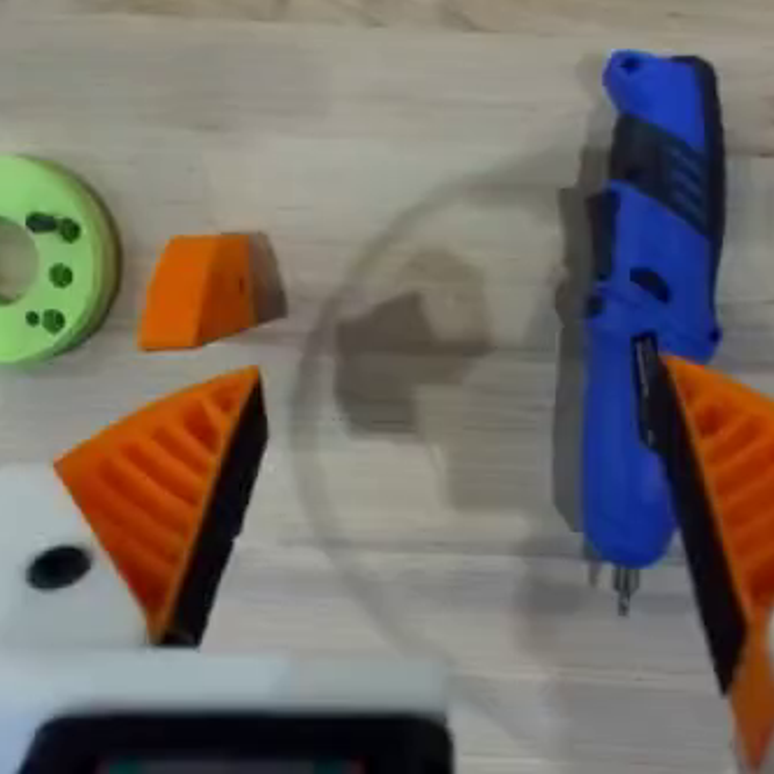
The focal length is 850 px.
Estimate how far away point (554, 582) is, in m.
0.384
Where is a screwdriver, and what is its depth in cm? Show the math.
Location: (654, 208)
Edges: (641, 571), (663, 58)
Size in pixels = sqrt((663 - 641)^2 + (571 - 58)^2) = 513 px
Actual size: about 20.3 cm
Distance from the camera = focal length * actual size / size in pixels = 850 * 20.3 / 513 = 33.6 cm
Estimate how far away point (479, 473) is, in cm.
37.9
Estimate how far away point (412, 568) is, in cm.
38.4
